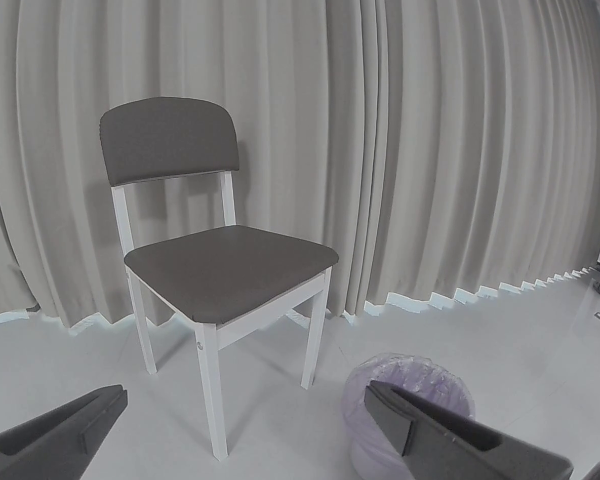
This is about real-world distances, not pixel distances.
Going straight from the spot at (424, 268) to the spot at (442, 207) covers 28.2 centimetres.
The spot at (324, 416) and the spot at (300, 126) are 89.4 centimetres apart.
Taking depth into account, the spot at (131, 145) and the spot at (263, 76) are 46.9 centimetres apart.
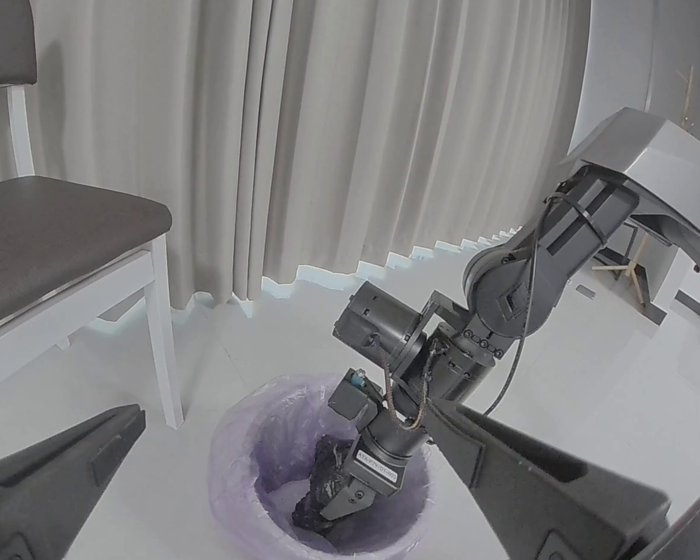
Going straight from the spot at (466, 80) to the spot at (304, 123) covers 84.7 centimetres.
The spot at (522, 123) and the spot at (368, 3) are 133.0 centimetres apart.
Taking depth into account, the spot at (330, 28) and the spot at (14, 187) are 79.4 centimetres apart.
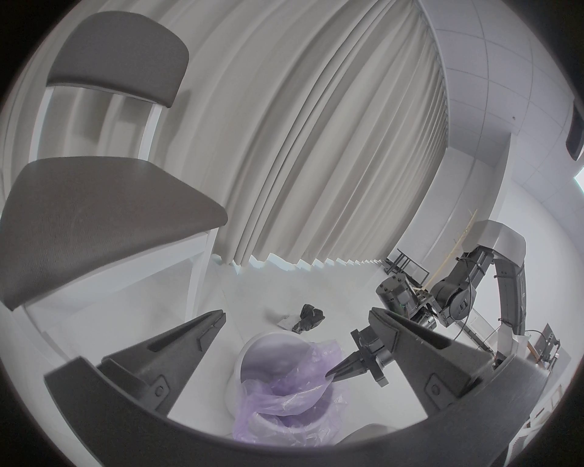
Going straight from the spot at (287, 153) to the spot at (368, 154) covers 65.3 centimetres.
The spot at (267, 373) and the spot at (217, 112) are 84.2 centimetres apart.
Taking depth into account, the spot at (315, 377) and the spot at (269, 219) are 73.4 centimetres apart.
